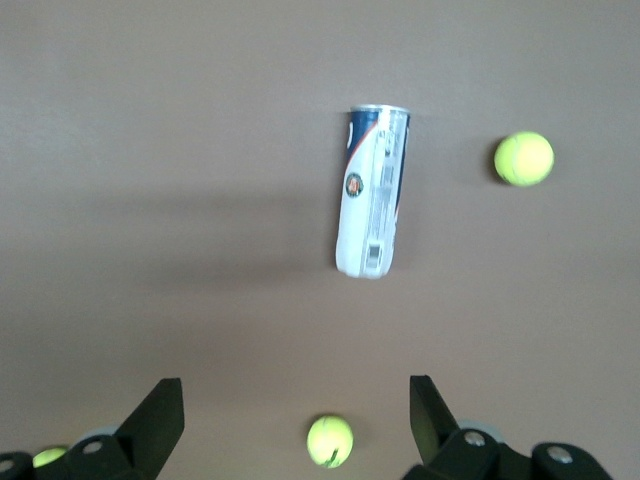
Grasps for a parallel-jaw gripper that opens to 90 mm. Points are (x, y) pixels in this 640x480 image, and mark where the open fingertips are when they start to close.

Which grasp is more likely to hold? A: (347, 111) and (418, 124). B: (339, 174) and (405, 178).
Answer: B

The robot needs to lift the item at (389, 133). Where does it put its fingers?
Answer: [[334, 190], [405, 197]]

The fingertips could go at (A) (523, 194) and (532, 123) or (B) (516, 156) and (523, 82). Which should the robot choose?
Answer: A

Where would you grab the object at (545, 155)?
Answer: [[515, 191], [524, 125]]

